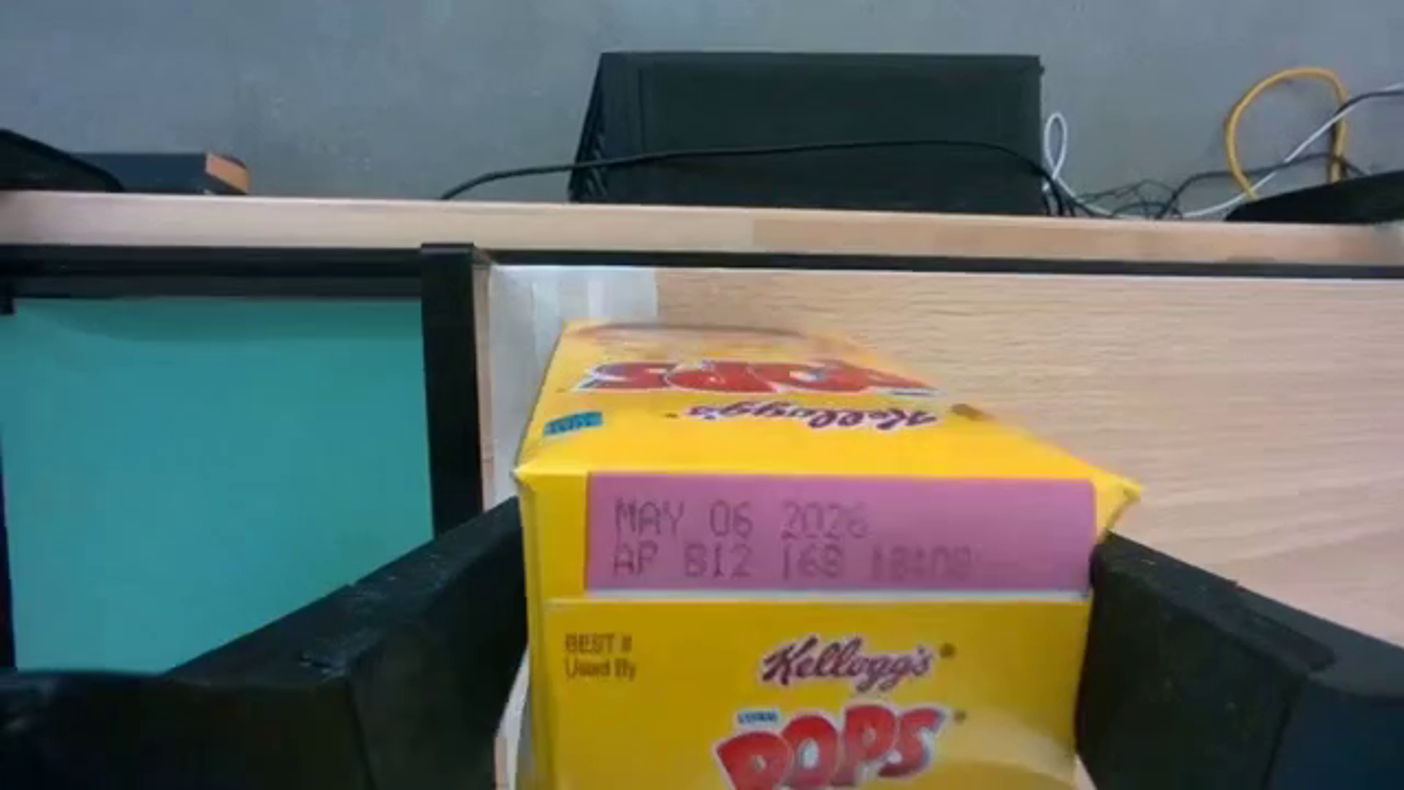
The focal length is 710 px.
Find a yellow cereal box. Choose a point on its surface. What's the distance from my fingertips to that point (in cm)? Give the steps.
Where the fingertips would meet: at (774, 526), depth ~ 11.0 cm
Yellow cereal box: at (812, 547), depth ~ 8.0 cm
Ahead = object depth - fingertip depth = 8.0 - 11.0 = -3.0 cm
Right of the fingertips ~ 0.2 cm
Down from the fingertips ~ -0.3 cm
Total distance = sqrt(ahead**2 + right**2 + down**2) = sqrt((-3.0)**2 + 0.2**2 + (-0.3)**2) = 3.0 cm
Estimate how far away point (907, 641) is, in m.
0.08
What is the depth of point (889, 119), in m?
0.72
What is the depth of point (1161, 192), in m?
1.19
